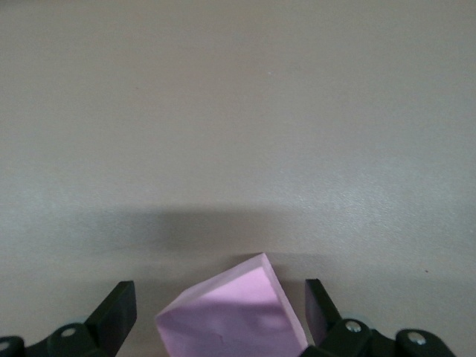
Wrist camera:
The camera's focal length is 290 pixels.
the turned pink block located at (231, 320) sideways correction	0.6 cm to the right
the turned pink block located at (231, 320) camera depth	14.5 cm
